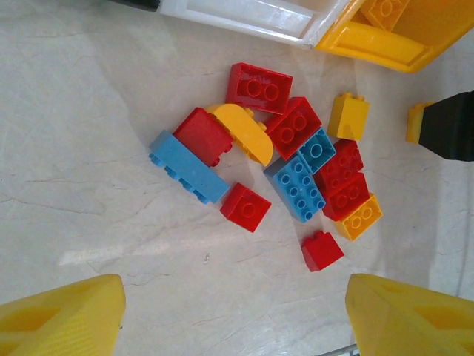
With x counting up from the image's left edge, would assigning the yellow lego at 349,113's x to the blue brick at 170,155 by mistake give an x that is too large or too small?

too large

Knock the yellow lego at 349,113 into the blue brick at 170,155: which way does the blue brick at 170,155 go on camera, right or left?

left

